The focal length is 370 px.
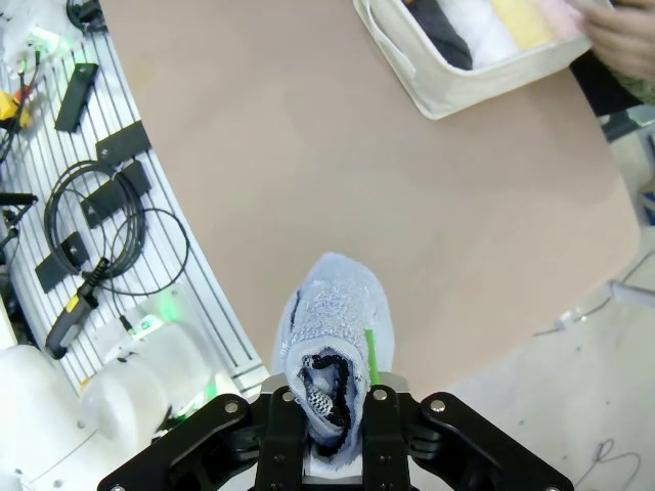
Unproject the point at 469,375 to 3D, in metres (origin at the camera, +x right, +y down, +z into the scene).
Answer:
(0.190, 0.165, 0.464)

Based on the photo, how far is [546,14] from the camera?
0.350 m

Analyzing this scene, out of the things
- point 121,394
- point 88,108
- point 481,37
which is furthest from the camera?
point 88,108

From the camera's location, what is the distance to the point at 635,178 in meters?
1.293

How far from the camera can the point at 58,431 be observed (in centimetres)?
25.5

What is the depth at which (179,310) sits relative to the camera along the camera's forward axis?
1.991ft

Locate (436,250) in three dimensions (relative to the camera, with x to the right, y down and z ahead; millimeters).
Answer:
(134, -5, 453)

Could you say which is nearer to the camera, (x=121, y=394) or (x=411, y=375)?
(x=121, y=394)

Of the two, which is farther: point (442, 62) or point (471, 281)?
point (471, 281)

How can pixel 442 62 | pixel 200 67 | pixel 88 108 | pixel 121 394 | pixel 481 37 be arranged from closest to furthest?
pixel 442 62
pixel 481 37
pixel 121 394
pixel 200 67
pixel 88 108

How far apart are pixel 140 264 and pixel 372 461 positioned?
637 millimetres

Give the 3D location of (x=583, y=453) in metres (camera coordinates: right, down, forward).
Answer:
(1.307, 1.022, 1.387)

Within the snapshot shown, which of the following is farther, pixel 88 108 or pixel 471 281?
pixel 88 108

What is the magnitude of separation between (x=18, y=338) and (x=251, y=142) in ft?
2.182

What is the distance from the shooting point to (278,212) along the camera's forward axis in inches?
17.90

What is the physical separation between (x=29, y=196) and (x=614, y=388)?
88.90 inches

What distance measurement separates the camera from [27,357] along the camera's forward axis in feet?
0.879

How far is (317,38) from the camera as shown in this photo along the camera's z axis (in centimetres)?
43.7

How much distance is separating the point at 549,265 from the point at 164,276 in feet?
2.014

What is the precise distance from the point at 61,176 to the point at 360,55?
584mm

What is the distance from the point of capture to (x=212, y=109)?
1.469 feet

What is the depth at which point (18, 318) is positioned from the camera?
0.609 meters

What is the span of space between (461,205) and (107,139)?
609 mm
